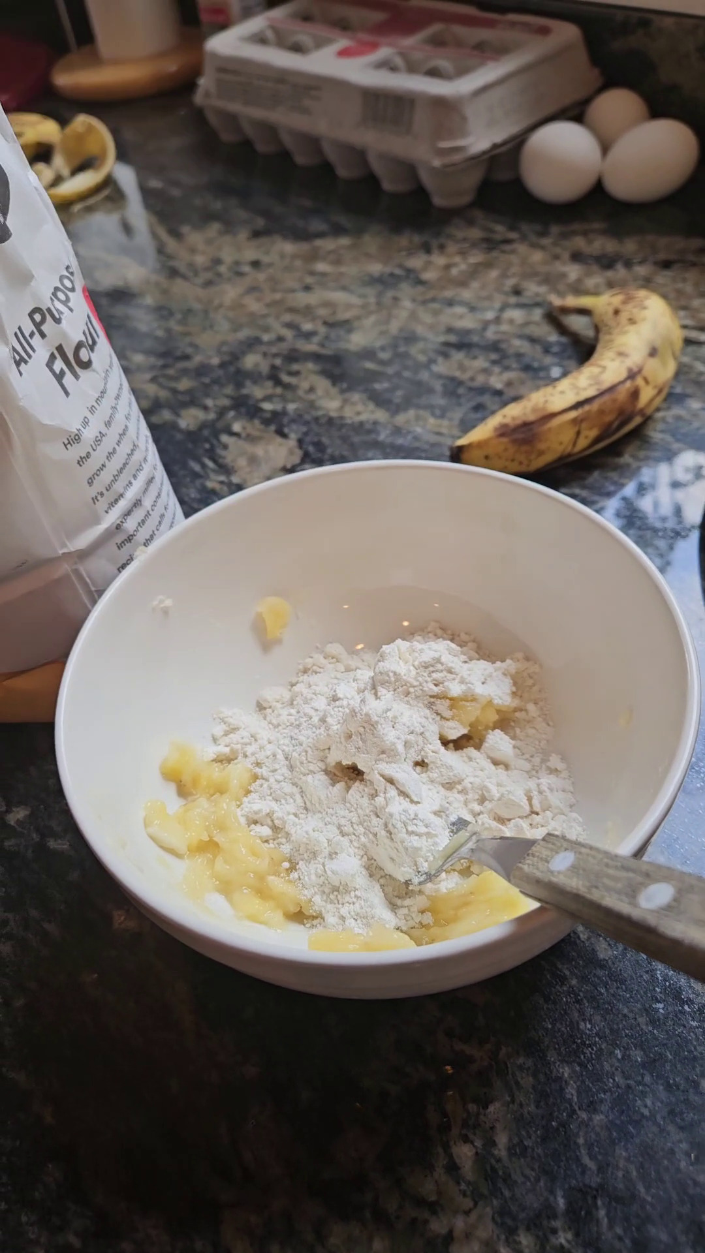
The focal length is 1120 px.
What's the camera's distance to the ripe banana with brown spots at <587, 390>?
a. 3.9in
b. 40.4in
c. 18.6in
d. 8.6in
c
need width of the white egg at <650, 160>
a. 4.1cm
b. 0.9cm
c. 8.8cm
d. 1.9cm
a
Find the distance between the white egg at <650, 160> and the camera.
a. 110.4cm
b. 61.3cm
b
